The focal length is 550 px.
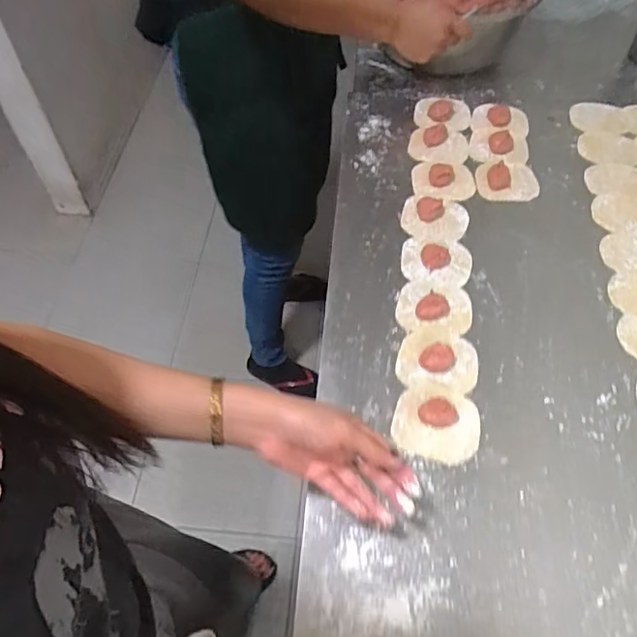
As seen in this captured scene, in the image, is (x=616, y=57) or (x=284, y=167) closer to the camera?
(x=616, y=57)

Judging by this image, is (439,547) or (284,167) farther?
(284,167)

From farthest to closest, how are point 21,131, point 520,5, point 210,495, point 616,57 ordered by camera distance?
point 21,131 > point 210,495 > point 616,57 > point 520,5

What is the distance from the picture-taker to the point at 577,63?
95.6 cm

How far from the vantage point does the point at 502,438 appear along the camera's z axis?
1.820 feet

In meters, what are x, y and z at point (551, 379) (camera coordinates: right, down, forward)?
(0.249, 0.065, 0.594)

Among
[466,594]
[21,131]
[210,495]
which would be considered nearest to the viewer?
[466,594]

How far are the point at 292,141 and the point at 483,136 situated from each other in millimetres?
422

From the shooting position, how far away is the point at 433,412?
21.71 inches

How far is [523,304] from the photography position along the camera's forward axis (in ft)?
2.13

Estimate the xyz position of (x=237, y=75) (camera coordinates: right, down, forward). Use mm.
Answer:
(-153, -462, 1052)

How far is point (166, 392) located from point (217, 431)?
52mm

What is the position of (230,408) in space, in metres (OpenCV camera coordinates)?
(-0.070, 0.071, 0.441)

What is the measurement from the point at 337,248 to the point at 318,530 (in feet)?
1.11

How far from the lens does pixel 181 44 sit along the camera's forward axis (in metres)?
1.03

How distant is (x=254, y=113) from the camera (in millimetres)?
1108

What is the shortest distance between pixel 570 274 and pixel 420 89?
0.39 m

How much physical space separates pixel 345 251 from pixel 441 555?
0.37m

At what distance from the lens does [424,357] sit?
594mm

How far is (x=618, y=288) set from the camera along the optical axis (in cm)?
65.2

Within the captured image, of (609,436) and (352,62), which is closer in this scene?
(609,436)

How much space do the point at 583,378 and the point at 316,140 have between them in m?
0.69

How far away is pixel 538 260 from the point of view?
68.1 centimetres
